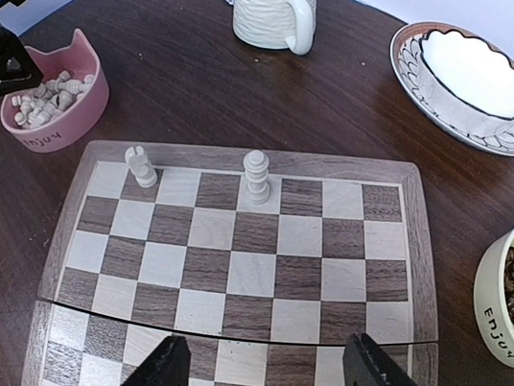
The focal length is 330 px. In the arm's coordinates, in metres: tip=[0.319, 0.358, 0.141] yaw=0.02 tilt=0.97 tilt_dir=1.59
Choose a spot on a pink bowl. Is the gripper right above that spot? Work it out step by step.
Pink bowl: at (77, 59)
Spot straight below the gripper: (268, 357)
Offset right in the image ≈ -0.216 m
Offset up in the image ≈ 0.290 m
Image right, in the arm's axes = (cos(yaw), sin(yaw)) = (cos(0.02), sin(0.02)) = (1.000, 0.020)
Image up, in the arm's axes = (-sin(yaw), cos(yaw)) = (-0.020, 1.000)
Move = offset right * image right + offset up * image up = -0.216 * (1.000, 0.020) + 0.290 * (-0.020, 1.000) = (-0.222, 0.286) m
Goal = tip + move = (0.319, 0.358) + (-0.222, 0.286) = (0.097, 0.644) m
Length of the move = sqrt((-0.222)^2 + 0.286^2) = 0.362 m
Lined up (within 0.02 m)? 0.362 >= 0.02, so no
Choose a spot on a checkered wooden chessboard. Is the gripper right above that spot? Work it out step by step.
Checkered wooden chessboard: at (317, 265)
Spot straight below the gripper: (268, 357)
Offset right in the image ≈ 0.034 m
Offset up in the image ≈ 0.059 m
Image right, in the arm's axes = (cos(yaw), sin(yaw)) = (cos(0.02), sin(0.02)) = (1.000, 0.020)
Image up, in the arm's axes = (-sin(yaw), cos(yaw)) = (-0.020, 1.000)
Move = offset right * image right + offset up * image up = 0.034 * (1.000, 0.020) + 0.059 * (-0.020, 1.000) = (0.033, 0.060) m
Goal = tip + move = (0.319, 0.358) + (0.033, 0.060) = (0.352, 0.418) m
Length of the move = sqrt(0.033^2 + 0.060^2) = 0.068 m
Lined up (within 0.02 m)? 0.068 >= 0.02, so no
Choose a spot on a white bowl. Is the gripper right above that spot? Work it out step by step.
White bowl: at (497, 327)
Spot straight below the gripper: (268, 357)
Offset right in the image ≈ 0.170 m
Offset up in the image ≈ -0.003 m
Image right, in the arm's axes = (cos(yaw), sin(yaw)) = (cos(0.02), sin(0.02)) = (1.000, 0.020)
Image up, in the arm's axes = (-sin(yaw), cos(yaw)) = (-0.020, 1.000)
Move = offset right * image right + offset up * image up = 0.170 * (1.000, 0.020) + (-0.003) * (-0.020, 1.000) = (0.170, 0.000) m
Goal = tip + move = (0.319, 0.358) + (0.170, 0.000) = (0.489, 0.358) m
Length of the move = sqrt(0.170^2 + 0.000^2) = 0.170 m
Lined up (within 0.02 m)? 0.170 >= 0.02, so no
